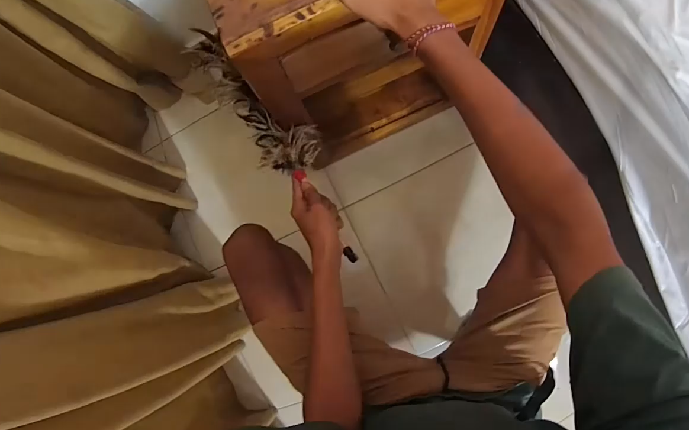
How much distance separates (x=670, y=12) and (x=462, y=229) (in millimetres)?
657

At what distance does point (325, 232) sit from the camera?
52.3 cm

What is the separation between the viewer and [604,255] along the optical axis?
24.3 cm

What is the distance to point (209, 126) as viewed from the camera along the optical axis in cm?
92.5

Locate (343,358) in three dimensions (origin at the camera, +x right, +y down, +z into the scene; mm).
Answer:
(-2, 201, 481)

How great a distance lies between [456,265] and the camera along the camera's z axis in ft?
2.739

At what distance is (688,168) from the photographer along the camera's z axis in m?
0.324

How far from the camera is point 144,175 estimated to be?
0.713 metres

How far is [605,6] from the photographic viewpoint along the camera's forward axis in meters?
0.340

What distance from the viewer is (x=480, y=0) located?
42.6cm

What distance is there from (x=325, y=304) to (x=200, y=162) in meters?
0.602

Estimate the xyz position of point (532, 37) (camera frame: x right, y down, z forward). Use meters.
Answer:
(0.344, -0.315, 0.540)

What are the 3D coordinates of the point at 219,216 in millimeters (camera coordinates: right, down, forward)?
(-317, 10, 889)

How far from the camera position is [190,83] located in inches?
36.17

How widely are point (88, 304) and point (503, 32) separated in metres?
0.879
